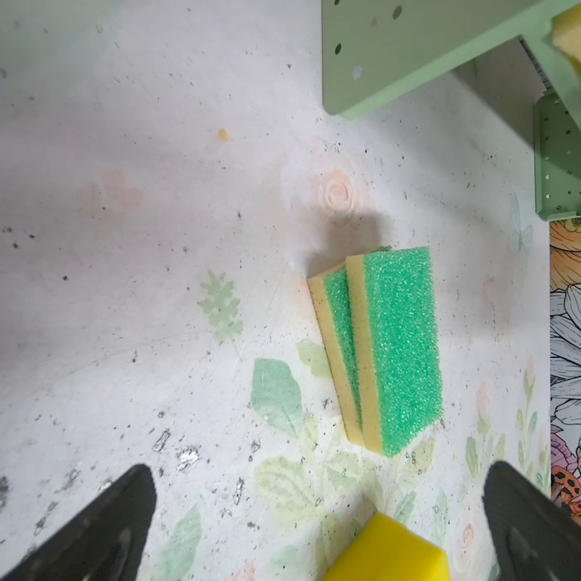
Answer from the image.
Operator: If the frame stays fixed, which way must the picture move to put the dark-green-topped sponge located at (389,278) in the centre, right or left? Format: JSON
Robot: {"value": "left"}
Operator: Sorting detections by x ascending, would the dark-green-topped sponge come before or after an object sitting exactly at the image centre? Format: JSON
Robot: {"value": "after"}
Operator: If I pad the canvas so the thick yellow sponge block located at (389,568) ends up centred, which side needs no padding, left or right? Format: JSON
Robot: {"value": "left"}
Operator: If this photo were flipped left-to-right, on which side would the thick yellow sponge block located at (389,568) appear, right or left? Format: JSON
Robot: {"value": "left"}
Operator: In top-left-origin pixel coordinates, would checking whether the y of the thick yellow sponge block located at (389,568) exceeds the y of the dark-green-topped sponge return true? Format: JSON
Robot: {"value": "yes"}
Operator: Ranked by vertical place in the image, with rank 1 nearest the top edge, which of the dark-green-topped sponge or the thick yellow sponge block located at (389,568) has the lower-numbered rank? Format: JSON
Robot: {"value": "the dark-green-topped sponge"}
